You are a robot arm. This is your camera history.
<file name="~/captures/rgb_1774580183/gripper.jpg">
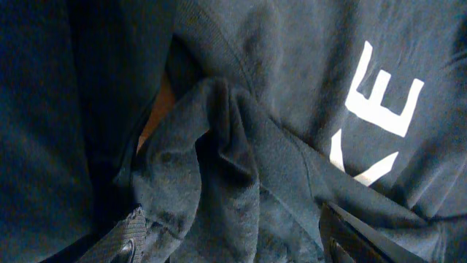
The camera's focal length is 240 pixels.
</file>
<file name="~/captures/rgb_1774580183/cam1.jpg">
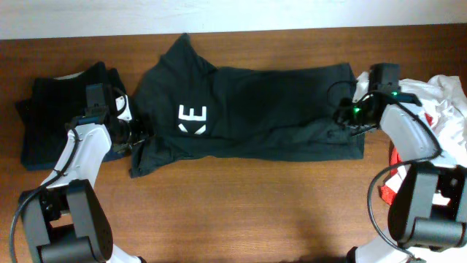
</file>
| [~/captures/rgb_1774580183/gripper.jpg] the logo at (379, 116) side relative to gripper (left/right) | right |
